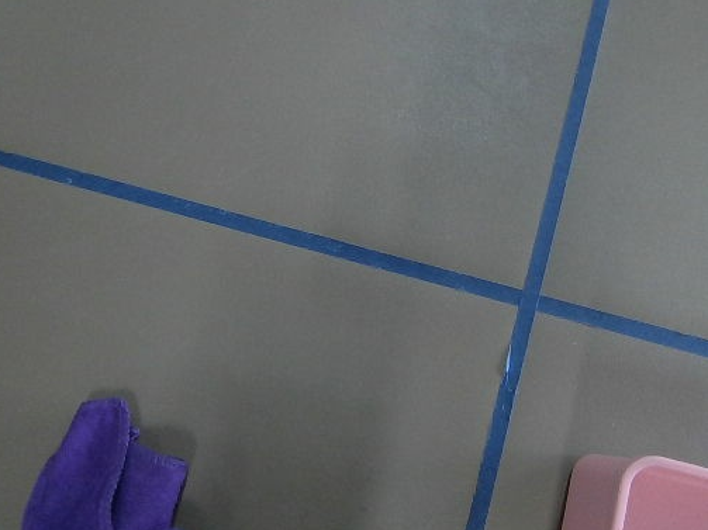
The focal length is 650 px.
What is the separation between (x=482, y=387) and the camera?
1.228 ft

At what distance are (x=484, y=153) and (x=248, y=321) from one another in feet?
0.577

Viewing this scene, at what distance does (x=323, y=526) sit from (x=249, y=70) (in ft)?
0.913

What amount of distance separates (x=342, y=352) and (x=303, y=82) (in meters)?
0.172

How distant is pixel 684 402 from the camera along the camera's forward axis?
0.366 metres

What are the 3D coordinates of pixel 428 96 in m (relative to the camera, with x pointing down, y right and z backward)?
(-0.107, 0.047, -0.407)

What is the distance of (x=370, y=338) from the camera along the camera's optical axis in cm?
38.3

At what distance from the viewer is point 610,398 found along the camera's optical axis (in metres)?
0.369

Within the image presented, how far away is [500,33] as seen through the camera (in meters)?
0.411

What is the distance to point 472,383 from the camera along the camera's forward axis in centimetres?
37.5

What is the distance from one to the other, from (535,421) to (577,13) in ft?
0.851

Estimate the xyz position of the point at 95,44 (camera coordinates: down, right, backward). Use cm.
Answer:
(-14.2, -16.6, -42.4)

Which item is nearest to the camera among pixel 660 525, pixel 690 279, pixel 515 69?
pixel 660 525

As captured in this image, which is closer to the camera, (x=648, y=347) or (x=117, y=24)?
(x=648, y=347)

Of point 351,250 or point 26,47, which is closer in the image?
point 351,250

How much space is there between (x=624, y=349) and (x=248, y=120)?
266 millimetres

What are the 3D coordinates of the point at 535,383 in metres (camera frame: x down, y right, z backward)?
(0.068, 0.105, -0.373)

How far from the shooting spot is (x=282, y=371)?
0.382m

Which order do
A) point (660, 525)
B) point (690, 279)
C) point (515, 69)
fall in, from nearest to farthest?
point (660, 525) < point (690, 279) < point (515, 69)

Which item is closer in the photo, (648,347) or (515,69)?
(648,347)

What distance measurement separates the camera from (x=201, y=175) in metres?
0.405

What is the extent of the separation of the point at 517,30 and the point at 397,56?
79 millimetres

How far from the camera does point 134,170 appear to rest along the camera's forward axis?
40.8cm
